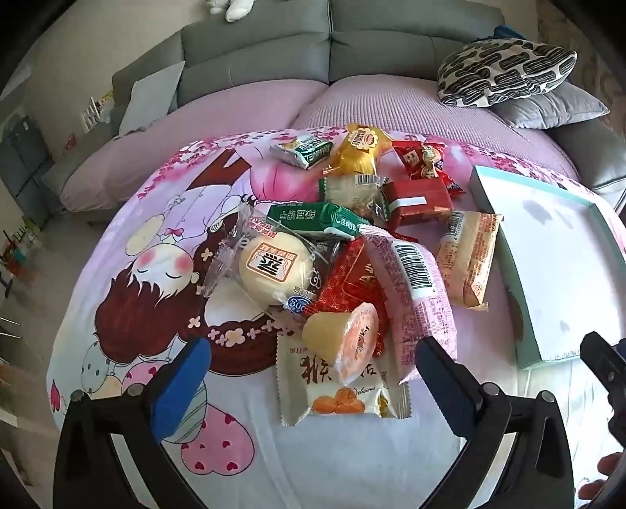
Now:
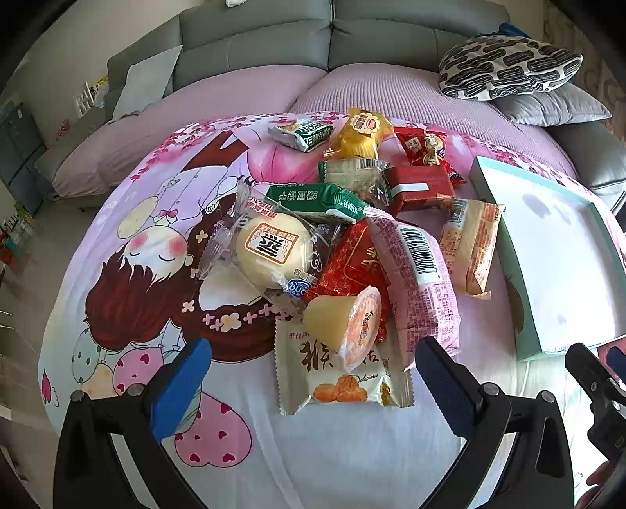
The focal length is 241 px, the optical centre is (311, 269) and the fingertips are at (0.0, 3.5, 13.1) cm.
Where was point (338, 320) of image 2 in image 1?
[333, 336]
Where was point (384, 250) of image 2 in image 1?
[380, 266]
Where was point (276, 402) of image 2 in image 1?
[277, 413]
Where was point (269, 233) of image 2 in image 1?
[269, 253]
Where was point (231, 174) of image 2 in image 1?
[234, 193]
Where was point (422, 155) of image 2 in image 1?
[420, 168]
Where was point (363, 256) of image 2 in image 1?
[361, 272]
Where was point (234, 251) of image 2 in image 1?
[237, 270]
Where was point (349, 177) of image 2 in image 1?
[348, 194]
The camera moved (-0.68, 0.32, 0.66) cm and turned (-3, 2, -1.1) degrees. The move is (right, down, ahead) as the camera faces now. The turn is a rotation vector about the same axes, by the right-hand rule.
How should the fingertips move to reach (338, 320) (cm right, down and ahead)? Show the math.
Match in image 1: (333, 336)
Lens distortion: small
Without the rotation = (333, 336) rotated by (3, -2, 1.1) degrees = (323, 323)
Disparity in x = 323 - 338 = -15 px
Pixels from centre = 323 - 311 = 12 px
Depth = (focal length * move right - pixels from centre * move ahead) / disparity = (241 * (-0.68) - 12 * 0.66) / (-15) = (-163.88 - 7.92) / (-15) = -171.8 / (-15) = 11.5 cm
Right of the camera = (x - centre x) * depth / focal length = (338 - 311) * 11.5 / 241 = 1.3 cm
Down from the camera = (y - centre y) * depth / focal length = (320 - 269) * 11.5 / 241 = 2.4 cm
From the fingertips = (right, down, depth) - fingertips = (1.3, 2.4, 11.5) - (0.0, 3.5, 13.1) = (1.3, -1.1, -1.6) cm
Between the fingers? maybe
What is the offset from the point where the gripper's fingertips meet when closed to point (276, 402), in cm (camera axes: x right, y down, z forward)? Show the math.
Match in image 1: (277, 413)
Lens distortion: too large to triangulate
Depth ~ 14.2 cm
Right of the camera ~ -2.4 cm
Down from the camera ~ 8.9 cm
From the fingertips = (right, down, depth) - fingertips = (-2.4, 8.9, 14.2) - (0.0, 3.5, 13.1) = (-2.4, 5.4, 1.1) cm
Between the fingers? no
